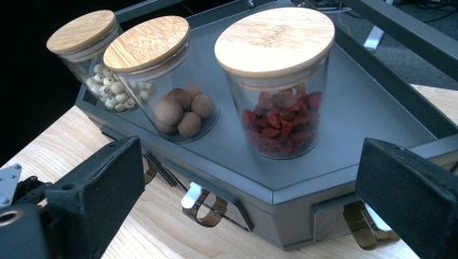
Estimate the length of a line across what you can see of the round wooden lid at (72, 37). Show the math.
Real size ≈ 6.4 cm
Endpoints: (49, 49), (115, 16)
Size in pixels = √((115 − 49)² + (49 − 16)²) = 74 px
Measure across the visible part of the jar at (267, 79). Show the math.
Real size ≈ 5.9 cm
Endpoints: (226, 73), (324, 88)
Size in pixels = √((324 − 226)² + (88 − 73)²) = 99 px
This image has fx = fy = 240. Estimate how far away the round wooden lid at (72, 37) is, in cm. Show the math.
Distance from the camera = focal length × real size ÷ size in pixels = 240 × 6.4 ÷ 74 = 20.8 cm
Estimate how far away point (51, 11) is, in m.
0.540
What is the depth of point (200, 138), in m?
0.214
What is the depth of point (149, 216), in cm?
31.3
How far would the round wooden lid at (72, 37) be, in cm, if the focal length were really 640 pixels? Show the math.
Distance from the camera = focal length × real size ÷ size in pixels = 640 × 6.4 ÷ 74 = 55.4 cm
